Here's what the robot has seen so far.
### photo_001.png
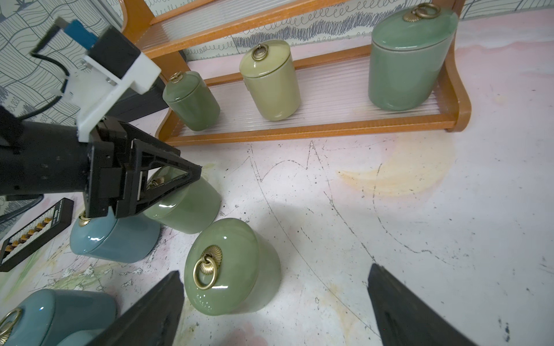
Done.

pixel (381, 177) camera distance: 24 cm
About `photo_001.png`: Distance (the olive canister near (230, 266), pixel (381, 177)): 20 cm
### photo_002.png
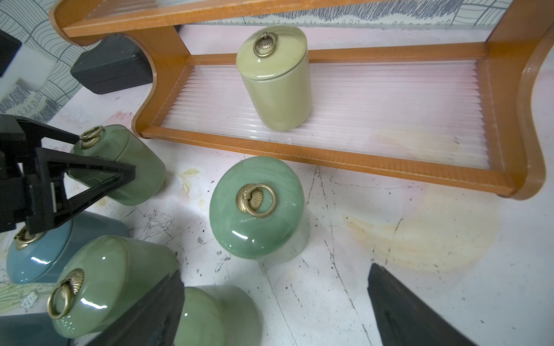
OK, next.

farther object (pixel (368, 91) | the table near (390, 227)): pixel (368, 91)
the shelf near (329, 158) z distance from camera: 22 cm
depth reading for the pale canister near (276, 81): 20 cm
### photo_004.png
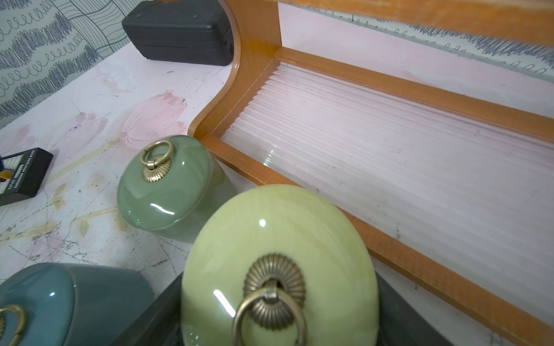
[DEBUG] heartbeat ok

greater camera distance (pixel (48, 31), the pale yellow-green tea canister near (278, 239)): pixel (48, 31)
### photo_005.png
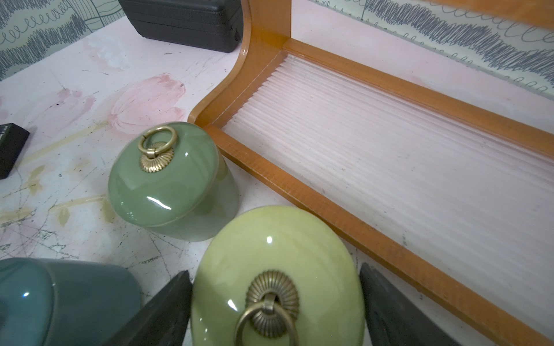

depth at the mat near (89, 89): 29 cm
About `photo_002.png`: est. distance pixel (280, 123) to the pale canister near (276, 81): 6 cm
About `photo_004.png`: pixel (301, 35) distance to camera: 33 cm
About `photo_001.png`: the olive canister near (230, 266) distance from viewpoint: 16 cm
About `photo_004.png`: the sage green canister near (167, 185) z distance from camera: 13 cm
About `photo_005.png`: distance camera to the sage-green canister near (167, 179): 12 cm
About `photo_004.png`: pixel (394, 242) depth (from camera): 15 cm
